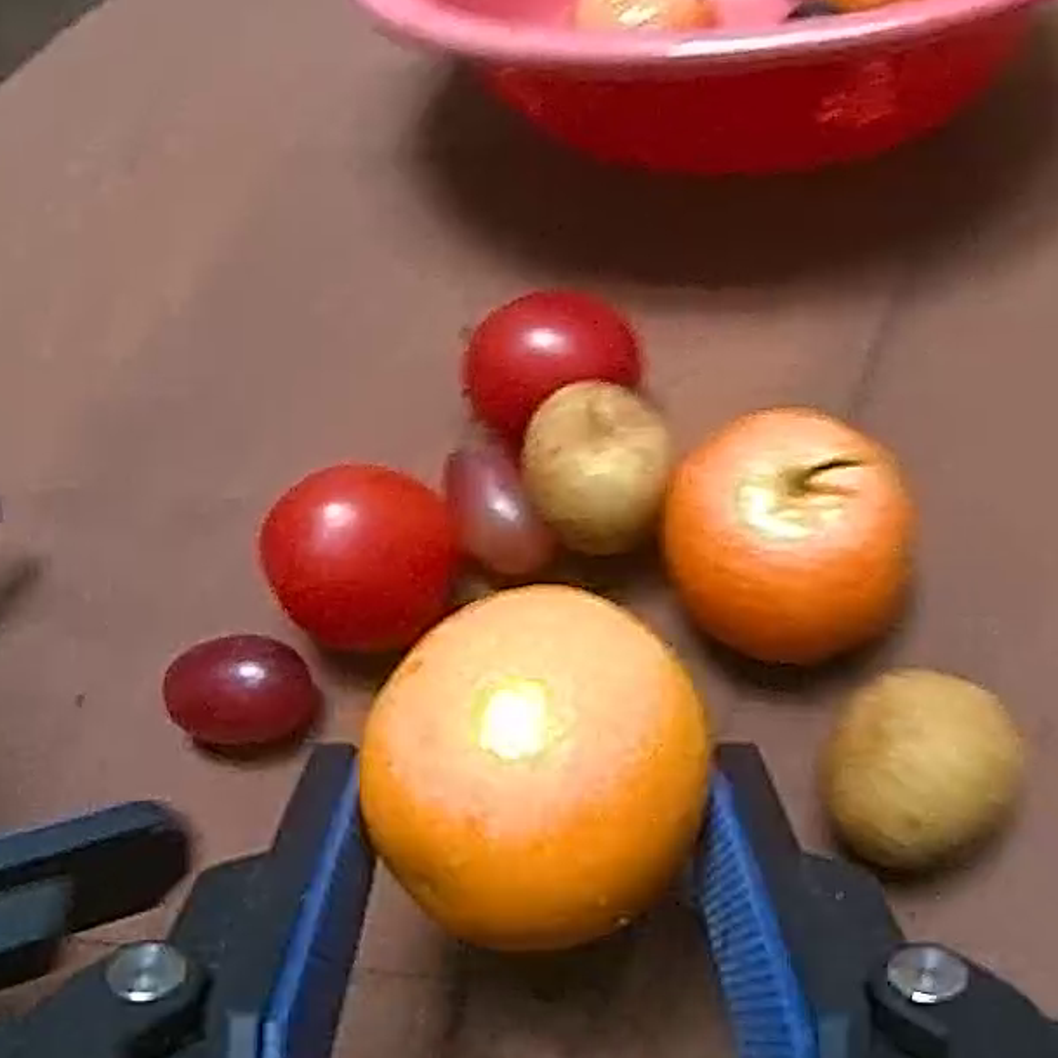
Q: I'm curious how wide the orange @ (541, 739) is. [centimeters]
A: 3.8 cm
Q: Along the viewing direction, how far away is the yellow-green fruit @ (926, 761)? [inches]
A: 4.9 in
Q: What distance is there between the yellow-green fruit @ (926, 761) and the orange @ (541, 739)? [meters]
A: 0.055 m
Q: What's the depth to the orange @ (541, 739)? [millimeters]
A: 103 mm
